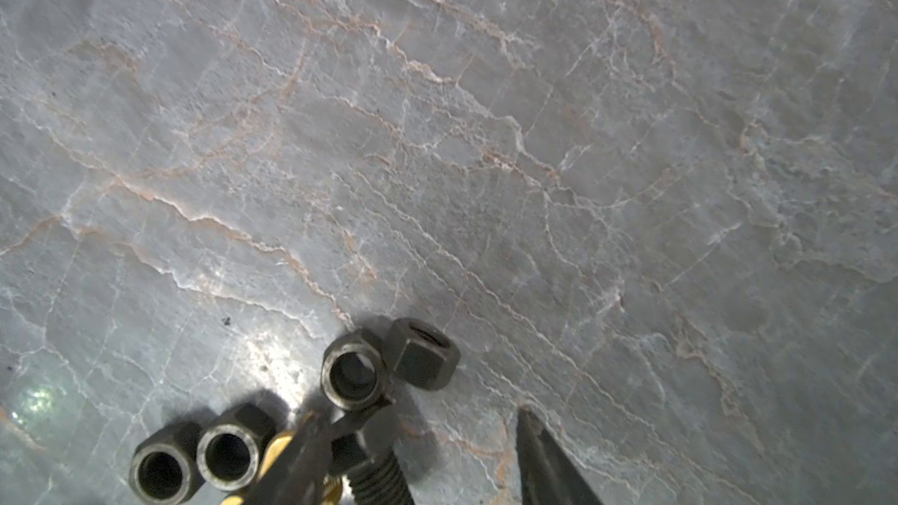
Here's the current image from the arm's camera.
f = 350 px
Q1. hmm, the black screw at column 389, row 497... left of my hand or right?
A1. Left

